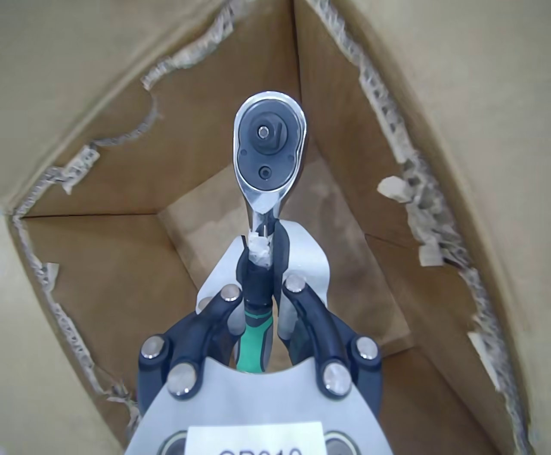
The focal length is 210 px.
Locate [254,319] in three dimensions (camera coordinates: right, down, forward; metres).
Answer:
(-0.008, 0.054, 0.119)

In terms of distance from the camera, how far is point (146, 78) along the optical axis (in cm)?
10.9

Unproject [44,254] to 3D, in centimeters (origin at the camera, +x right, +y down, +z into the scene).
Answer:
(-16.2, 2.0, 14.1)

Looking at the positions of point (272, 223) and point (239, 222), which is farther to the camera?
point (239, 222)

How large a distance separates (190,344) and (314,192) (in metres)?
0.198

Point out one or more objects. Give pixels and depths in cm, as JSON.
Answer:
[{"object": "ratchet wrench", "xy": [269, 142], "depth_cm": 8.7}]

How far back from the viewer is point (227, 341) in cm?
8.1

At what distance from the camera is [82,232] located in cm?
17.5

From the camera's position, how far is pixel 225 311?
7.9 centimetres

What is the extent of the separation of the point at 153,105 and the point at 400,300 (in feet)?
0.930

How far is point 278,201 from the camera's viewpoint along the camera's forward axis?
0.100 metres

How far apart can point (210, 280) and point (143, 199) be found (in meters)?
0.178

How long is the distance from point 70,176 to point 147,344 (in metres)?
0.146

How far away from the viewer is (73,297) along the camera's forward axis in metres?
0.148

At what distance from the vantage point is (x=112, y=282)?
0.180 meters

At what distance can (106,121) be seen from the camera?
0.121 meters

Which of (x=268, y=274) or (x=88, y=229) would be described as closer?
(x=268, y=274)

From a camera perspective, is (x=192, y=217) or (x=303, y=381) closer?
(x=303, y=381)
